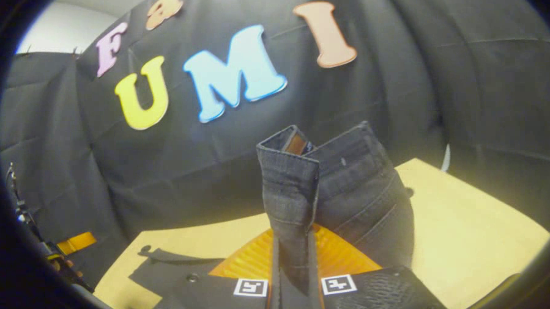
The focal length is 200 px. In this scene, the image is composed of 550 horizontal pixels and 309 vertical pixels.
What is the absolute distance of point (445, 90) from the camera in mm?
468

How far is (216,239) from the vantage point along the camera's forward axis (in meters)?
0.527

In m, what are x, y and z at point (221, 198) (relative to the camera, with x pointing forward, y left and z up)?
(0.711, 0.205, -0.193)

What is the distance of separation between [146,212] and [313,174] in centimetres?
102.5

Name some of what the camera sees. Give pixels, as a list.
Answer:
- counter [479,227]
- jeans [339,191]

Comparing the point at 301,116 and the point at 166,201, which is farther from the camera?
the point at 166,201

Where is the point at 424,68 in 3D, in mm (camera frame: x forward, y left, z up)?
(514, -568, 363)

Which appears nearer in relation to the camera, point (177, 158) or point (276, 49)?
point (276, 49)

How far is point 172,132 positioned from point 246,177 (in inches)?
13.89

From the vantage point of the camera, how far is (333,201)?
149 mm

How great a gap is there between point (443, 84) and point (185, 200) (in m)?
1.130

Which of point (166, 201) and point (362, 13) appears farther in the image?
point (166, 201)

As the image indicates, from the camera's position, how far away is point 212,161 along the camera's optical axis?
0.682 meters

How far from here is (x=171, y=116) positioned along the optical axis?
2.226ft

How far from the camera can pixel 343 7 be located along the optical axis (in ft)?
1.727

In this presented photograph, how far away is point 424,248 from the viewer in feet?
0.759

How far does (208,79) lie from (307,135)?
0.414m

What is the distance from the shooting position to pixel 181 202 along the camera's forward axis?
749 millimetres
